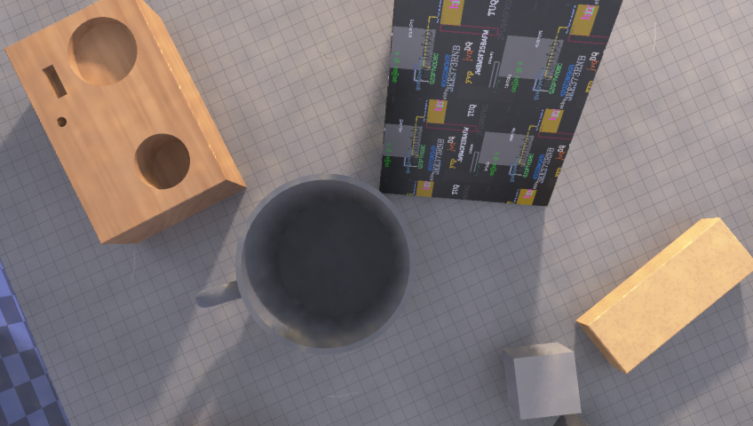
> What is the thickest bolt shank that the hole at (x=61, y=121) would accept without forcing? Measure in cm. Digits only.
0.6
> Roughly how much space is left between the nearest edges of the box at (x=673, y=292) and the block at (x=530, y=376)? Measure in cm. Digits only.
1.8
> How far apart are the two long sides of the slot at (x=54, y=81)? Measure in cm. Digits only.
0.7
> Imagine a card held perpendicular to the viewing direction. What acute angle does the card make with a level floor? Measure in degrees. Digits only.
2
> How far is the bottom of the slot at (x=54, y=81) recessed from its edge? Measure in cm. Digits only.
1.0
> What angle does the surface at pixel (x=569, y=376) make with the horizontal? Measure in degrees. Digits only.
0
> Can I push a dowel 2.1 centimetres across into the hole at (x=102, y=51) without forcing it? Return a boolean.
true
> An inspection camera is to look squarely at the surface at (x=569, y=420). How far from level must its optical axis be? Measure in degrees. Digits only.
22
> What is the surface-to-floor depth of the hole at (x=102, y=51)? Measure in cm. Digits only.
1.1
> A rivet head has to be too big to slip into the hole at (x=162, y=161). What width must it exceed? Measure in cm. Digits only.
3.3
